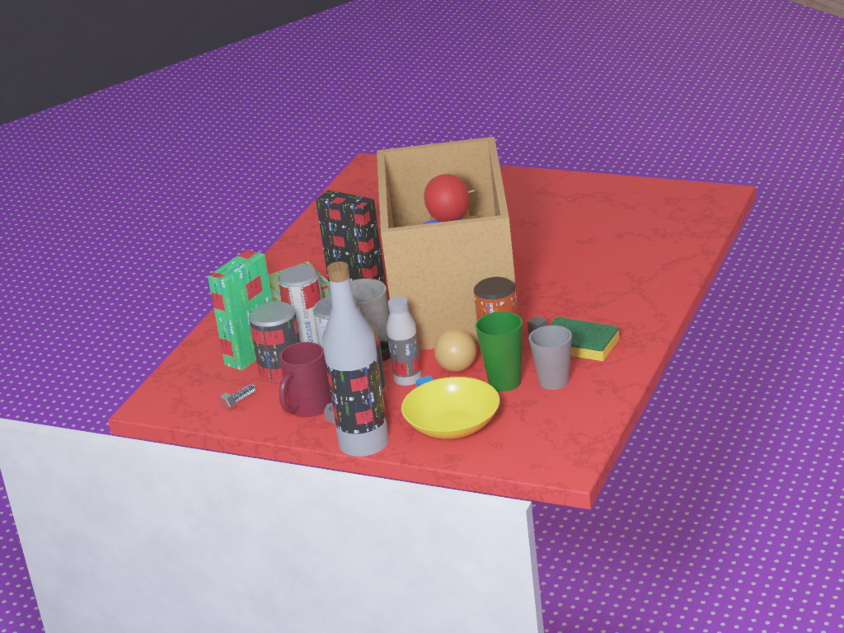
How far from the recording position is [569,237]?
324.4cm

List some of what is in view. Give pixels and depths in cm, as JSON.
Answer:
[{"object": "mug", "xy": [304, 380], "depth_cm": 280.5}, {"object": "bottle", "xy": [353, 371], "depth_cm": 265.8}]

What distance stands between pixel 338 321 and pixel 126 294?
2.172 metres

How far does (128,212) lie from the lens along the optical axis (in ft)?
16.798

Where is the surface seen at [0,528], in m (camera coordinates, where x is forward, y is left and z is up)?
(3.887, 0.888, -0.447)

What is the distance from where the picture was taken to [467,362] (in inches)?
113.21

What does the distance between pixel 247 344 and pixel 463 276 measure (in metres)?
0.369

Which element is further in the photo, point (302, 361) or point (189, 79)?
point (189, 79)

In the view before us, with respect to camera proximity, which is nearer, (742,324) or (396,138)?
(742,324)

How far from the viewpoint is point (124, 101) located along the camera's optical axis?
5.800 m

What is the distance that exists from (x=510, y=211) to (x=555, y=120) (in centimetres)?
202.5

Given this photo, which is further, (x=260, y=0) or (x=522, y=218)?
(x=260, y=0)

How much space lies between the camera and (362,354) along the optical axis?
265.0cm

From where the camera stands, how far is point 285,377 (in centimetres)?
278.9

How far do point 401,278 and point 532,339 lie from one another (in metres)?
0.237

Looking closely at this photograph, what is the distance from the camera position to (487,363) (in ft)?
9.258

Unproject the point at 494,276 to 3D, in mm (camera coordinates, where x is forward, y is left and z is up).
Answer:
(2911, -115, 63)

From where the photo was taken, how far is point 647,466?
382.9 centimetres
